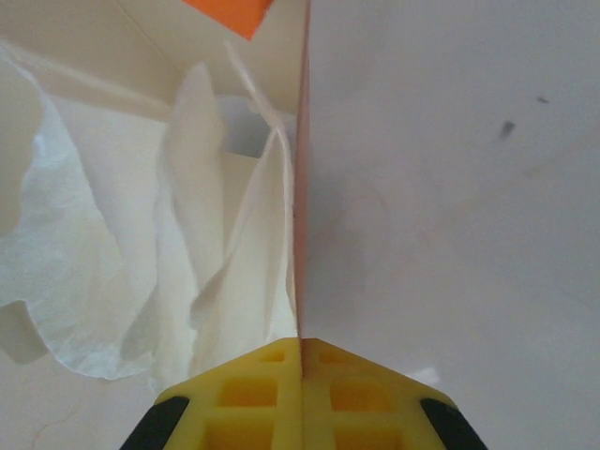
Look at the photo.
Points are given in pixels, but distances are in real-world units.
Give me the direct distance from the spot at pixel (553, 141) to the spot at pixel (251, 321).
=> 0.185 meters
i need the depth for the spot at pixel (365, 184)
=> 0.201 meters
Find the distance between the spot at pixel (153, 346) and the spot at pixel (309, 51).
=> 0.186 meters
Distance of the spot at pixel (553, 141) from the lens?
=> 0.194 meters
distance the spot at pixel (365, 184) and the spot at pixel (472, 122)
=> 0.066 meters
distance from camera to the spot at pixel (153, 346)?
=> 0.210 meters
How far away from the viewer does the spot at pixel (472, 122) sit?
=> 0.196 meters
